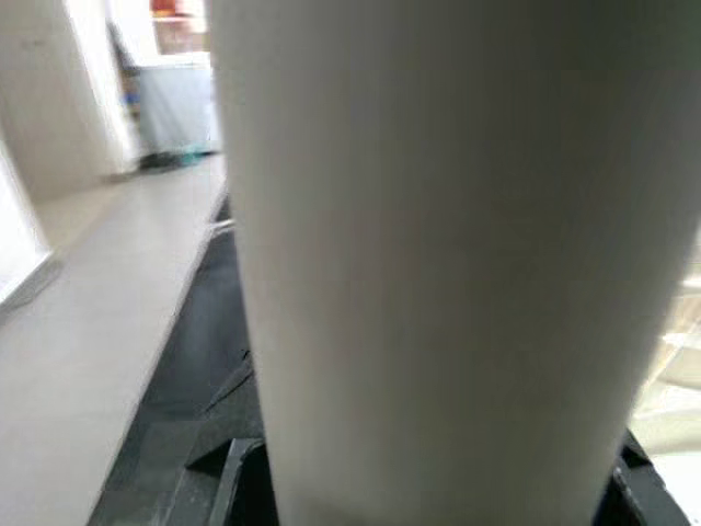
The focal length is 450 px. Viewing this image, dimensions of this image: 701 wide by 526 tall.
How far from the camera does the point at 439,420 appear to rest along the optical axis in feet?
0.174

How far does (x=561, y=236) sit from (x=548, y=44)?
0.018m

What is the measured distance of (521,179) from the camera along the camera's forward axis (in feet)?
0.140

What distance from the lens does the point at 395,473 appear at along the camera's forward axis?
0.058m

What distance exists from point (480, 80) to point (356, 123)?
0.039 feet

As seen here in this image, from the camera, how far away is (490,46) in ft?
0.128

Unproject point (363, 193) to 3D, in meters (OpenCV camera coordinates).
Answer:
(0.001, -0.006, 0.045)

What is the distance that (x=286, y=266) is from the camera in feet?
0.170

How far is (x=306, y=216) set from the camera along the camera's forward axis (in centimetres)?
4.8

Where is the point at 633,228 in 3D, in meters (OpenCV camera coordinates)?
(0.029, -0.003, 0.045)

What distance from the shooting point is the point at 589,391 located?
0.053 m

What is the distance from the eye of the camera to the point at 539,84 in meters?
0.040

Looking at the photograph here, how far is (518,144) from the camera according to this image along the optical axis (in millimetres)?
42

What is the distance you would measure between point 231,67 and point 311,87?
10 millimetres

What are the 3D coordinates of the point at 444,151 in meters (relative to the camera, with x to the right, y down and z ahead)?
(0.009, -0.010, 0.042)

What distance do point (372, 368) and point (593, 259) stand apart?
0.086 ft

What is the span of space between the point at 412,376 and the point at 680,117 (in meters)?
0.037
